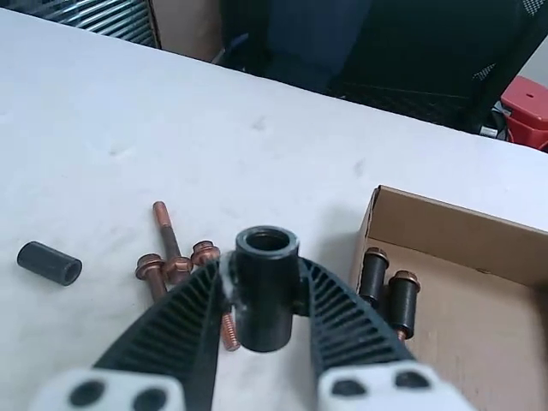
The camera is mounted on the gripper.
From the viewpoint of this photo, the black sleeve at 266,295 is 114 millimetres away.
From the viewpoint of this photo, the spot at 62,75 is 450 millimetres away.
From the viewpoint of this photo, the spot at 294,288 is 118 millimetres away.
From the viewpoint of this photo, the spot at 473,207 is 374 millimetres away.
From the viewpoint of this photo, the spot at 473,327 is 272 millimetres away.
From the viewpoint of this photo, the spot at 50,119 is 385 millimetres away.
